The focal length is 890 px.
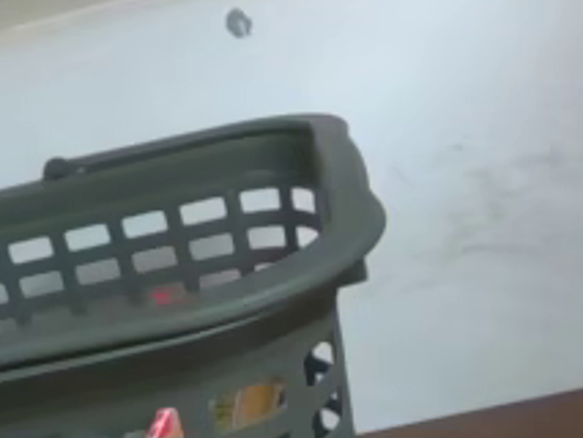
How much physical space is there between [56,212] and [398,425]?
0.329 m

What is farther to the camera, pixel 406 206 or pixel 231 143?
pixel 406 206

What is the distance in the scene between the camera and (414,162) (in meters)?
0.649

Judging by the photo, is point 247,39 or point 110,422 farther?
point 247,39

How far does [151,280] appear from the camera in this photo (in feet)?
1.793

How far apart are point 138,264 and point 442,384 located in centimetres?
28.2

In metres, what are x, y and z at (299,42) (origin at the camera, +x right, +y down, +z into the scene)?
(0.005, -0.124, 0.624)

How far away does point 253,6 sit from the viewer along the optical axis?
2.023 ft

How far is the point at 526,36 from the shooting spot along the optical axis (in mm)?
624

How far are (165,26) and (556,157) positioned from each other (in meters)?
0.296

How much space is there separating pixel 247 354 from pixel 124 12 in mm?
402

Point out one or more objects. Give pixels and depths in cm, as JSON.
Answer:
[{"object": "white wall", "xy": [562, 198], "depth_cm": 65.8}]

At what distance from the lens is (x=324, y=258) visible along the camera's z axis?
0.893 ft

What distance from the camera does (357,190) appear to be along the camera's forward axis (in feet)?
1.111

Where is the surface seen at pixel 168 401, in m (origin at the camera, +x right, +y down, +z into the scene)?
(-0.039, 0.057, 0.277)

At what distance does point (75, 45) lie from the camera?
622 millimetres

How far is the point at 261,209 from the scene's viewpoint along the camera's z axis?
0.538m
